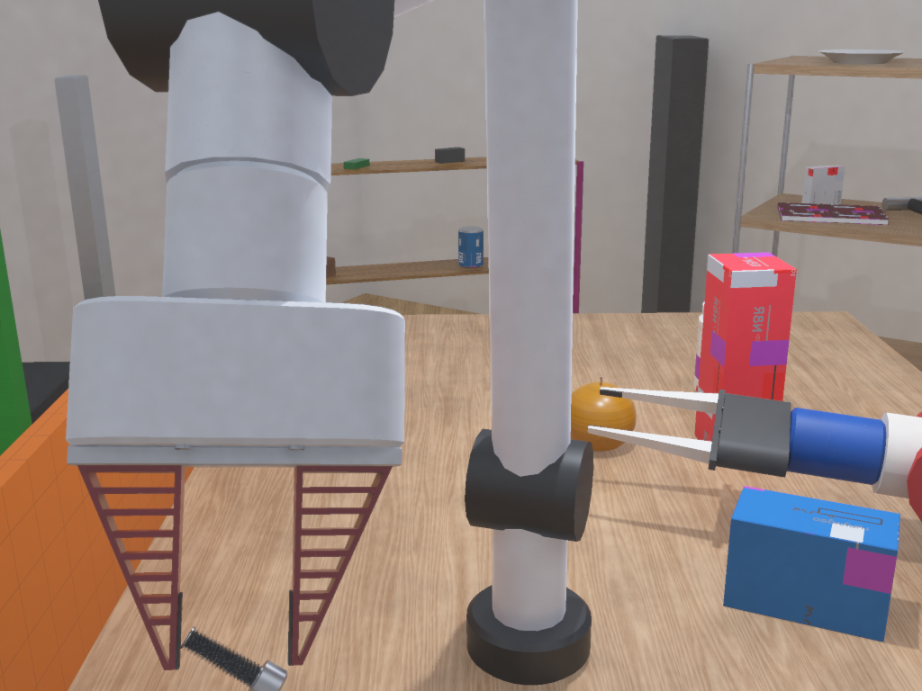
### Say whether the box @ 812,561 is located less than 30 centimeters from the camera that shot this.
no

### Which has the larger depth value, the bolt @ 236,663 or the spot at 837,559?
The spot at 837,559 is further away.

### How much more distant than the spot at 264,99 is the spot at 919,61?
The gap is 164.7 centimeters.

### What depth does the camera see the spot at 306,74 at?
32.5 centimeters, roughly.

